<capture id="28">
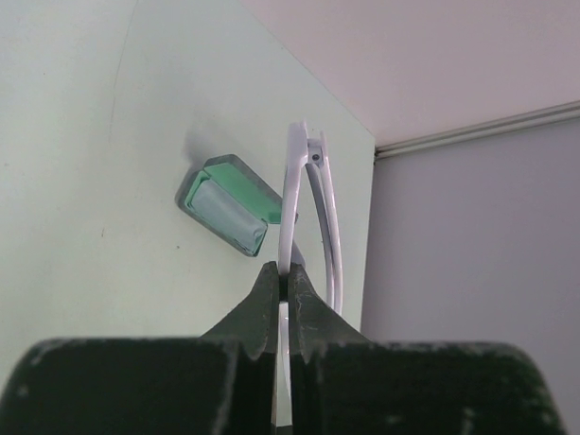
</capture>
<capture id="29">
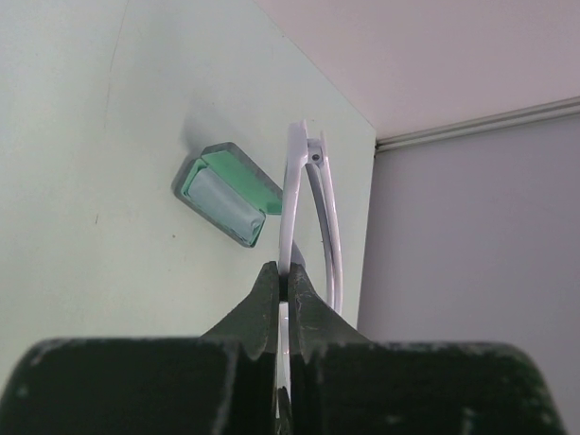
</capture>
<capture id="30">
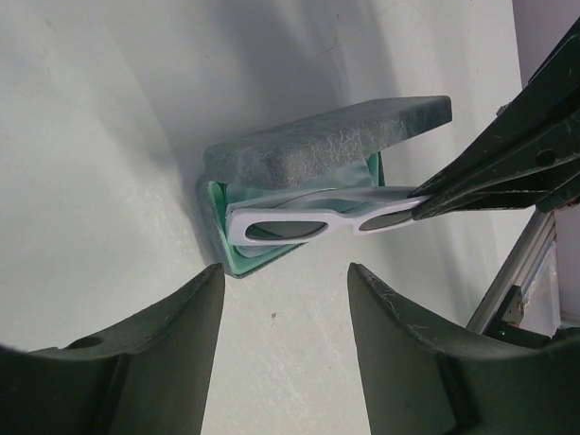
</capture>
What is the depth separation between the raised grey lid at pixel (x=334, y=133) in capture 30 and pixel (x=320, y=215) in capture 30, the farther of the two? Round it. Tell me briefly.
4 centimetres more distance.
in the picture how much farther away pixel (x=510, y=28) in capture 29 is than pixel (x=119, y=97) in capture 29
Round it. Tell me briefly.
Looks like 19 centimetres.
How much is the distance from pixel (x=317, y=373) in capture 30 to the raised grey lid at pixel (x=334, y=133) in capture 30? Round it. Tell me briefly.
Around 21 centimetres.
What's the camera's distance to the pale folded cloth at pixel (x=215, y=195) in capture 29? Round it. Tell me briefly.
Around 56 centimetres.
